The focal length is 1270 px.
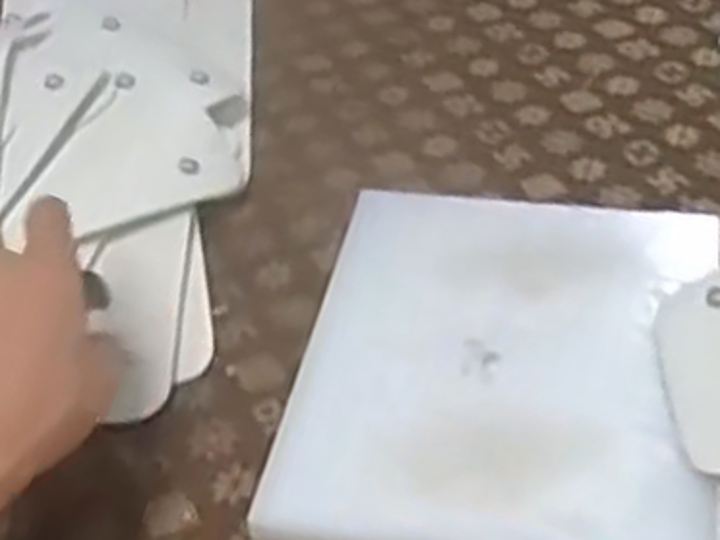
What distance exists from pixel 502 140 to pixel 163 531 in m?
0.331

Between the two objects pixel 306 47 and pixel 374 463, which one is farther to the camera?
pixel 306 47

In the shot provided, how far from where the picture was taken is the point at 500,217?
27.36 inches

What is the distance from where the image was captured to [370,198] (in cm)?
71.2

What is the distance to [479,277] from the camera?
0.660 metres

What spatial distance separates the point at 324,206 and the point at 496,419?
0.196 metres

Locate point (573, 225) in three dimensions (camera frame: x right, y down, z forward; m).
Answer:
(0.115, -0.024, 0.685)

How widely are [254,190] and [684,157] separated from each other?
0.840 ft

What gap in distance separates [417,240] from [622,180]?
142 mm

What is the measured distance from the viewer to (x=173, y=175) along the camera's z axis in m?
0.718

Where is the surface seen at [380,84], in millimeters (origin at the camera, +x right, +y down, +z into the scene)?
(14, -123, 834)

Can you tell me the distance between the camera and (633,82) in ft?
2.654

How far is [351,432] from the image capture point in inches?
23.64

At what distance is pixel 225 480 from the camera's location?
1.962ft

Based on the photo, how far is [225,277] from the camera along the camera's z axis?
69.6cm

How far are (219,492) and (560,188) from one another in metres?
0.277

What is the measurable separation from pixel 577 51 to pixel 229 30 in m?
0.240

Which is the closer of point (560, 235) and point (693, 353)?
point (693, 353)

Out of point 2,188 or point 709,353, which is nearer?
point 709,353

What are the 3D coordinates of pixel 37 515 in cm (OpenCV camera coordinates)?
(-14.8, 11.2, 58.9)

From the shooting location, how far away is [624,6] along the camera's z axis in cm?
88.0

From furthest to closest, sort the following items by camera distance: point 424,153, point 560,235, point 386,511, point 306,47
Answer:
point 306,47 > point 424,153 > point 560,235 > point 386,511

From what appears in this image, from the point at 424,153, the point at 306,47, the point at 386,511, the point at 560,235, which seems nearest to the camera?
the point at 386,511
